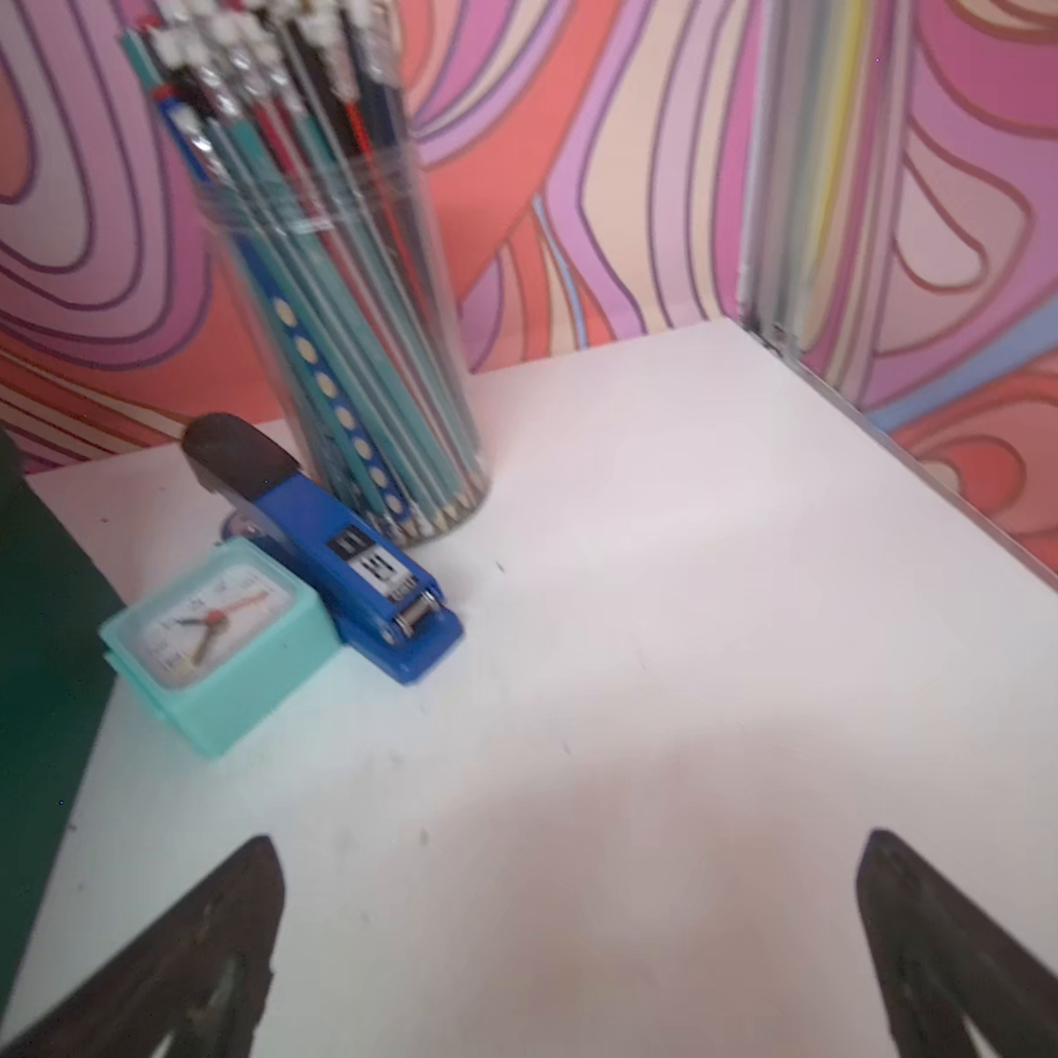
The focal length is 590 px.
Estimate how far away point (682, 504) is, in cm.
29.0
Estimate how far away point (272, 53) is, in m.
0.171
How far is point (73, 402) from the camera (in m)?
0.383
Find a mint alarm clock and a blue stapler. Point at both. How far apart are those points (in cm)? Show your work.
Mint alarm clock: pixel (229, 637), depth: about 21.3 cm
Blue stapler: pixel (383, 597), depth: about 21.3 cm
Difference in the image plane: about 5.6 cm
Depth difference = 21.3 - 21.3 = 0.0 cm
Total distance = sqrt(difference in the image plane^2 + depth difference^2) = sqrt(5.6^2 + 0.0^2) = 5.6 cm
